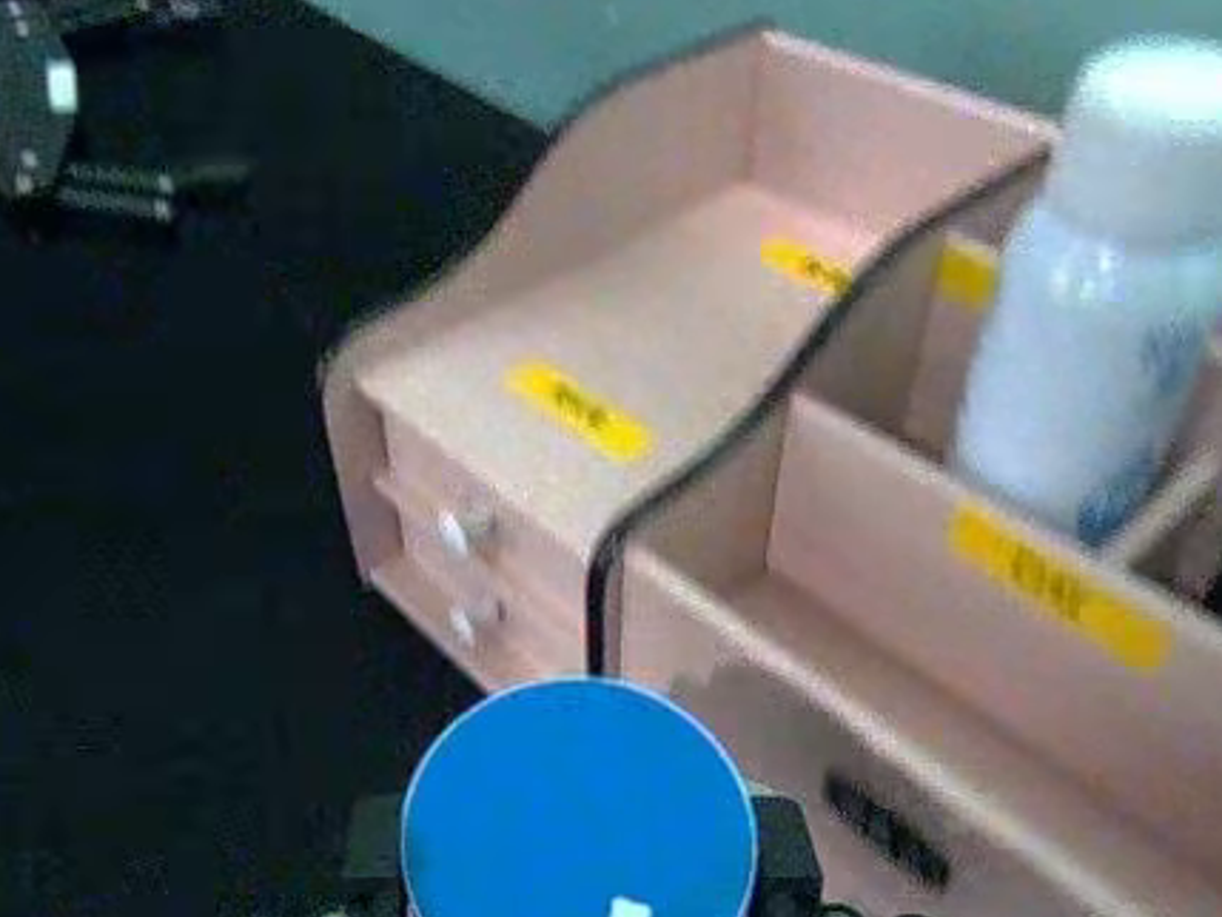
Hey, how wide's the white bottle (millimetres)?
About 41 millimetres across.
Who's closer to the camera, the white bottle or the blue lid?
That would be the blue lid.
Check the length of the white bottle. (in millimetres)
Somewhere around 98 millimetres.
